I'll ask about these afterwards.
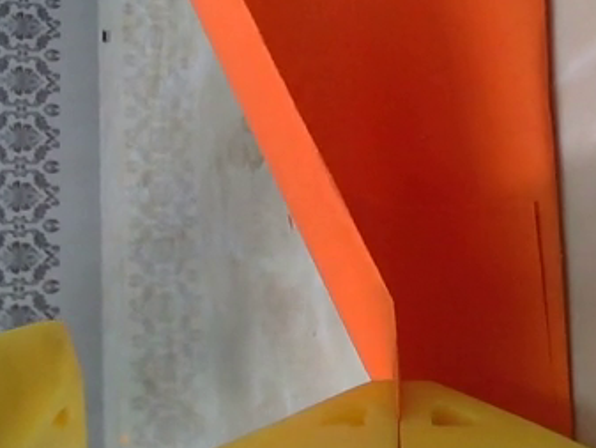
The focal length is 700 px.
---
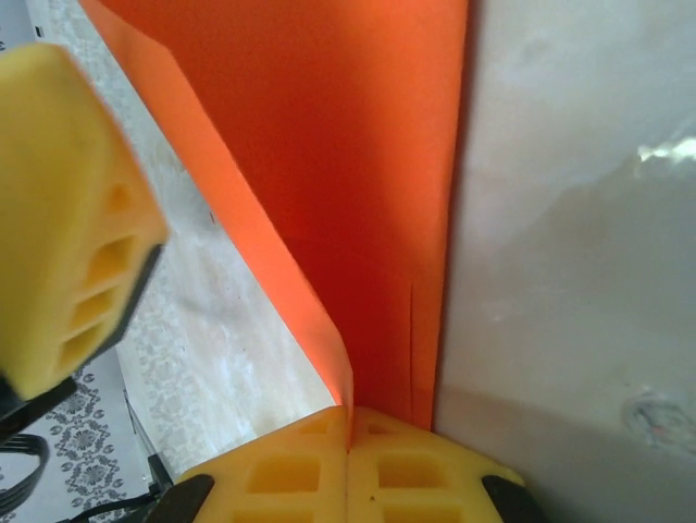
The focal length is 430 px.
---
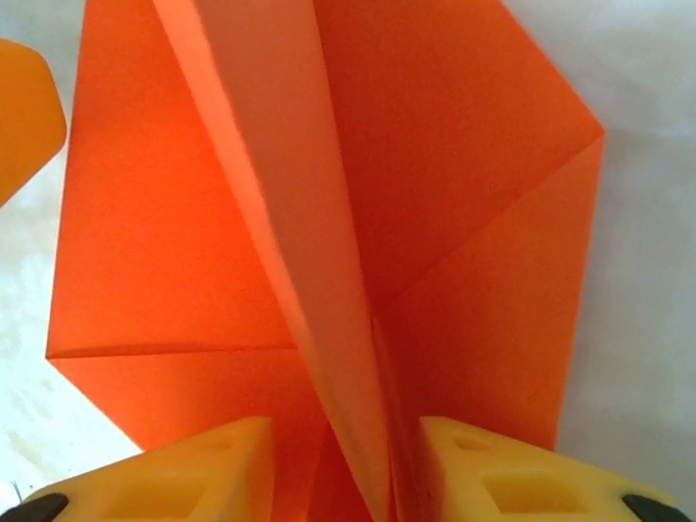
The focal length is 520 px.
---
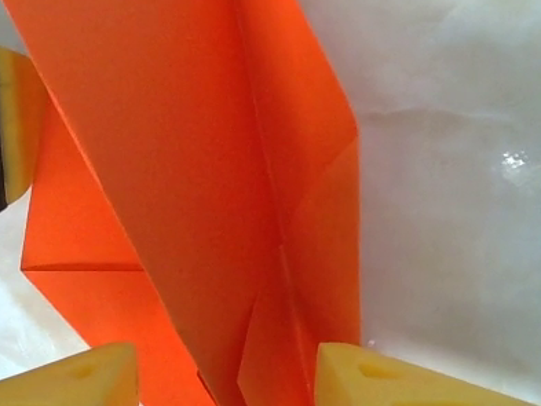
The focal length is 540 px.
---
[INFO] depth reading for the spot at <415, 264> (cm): 13
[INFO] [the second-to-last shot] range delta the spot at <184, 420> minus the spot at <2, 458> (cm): -5
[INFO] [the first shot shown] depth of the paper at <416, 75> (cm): 10
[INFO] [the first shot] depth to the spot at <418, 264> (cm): 9
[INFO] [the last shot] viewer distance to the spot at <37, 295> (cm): 16
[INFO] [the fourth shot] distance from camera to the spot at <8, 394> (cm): 7
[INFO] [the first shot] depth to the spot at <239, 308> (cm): 22
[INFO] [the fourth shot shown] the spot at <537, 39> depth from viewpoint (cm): 12
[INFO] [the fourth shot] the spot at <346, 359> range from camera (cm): 8
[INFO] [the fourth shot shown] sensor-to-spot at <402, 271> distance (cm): 13
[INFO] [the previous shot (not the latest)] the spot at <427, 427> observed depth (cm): 8
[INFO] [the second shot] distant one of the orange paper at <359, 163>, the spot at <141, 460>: spot at <141, 460>
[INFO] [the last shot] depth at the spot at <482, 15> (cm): 12
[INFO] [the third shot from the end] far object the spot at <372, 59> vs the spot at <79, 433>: spot at <79, 433>
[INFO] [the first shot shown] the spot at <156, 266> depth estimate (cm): 37
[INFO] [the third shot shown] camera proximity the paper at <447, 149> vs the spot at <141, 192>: paper at <447, 149>
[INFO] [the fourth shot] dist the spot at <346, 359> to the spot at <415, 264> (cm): 5
